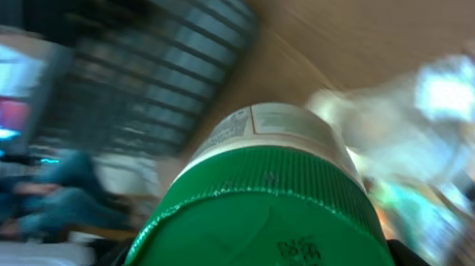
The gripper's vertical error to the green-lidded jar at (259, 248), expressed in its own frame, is 1.8 cm up.
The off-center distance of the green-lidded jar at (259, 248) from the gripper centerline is 0.2 cm left.
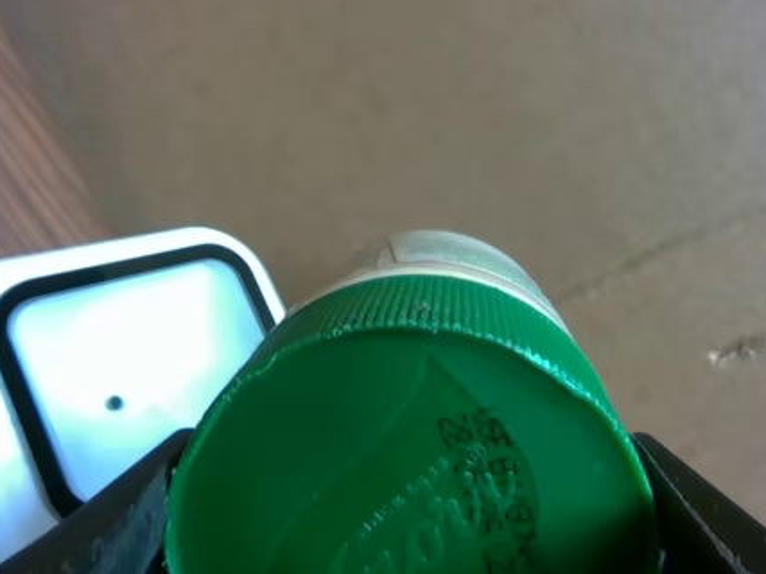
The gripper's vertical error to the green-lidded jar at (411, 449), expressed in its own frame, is 2.1 cm up.
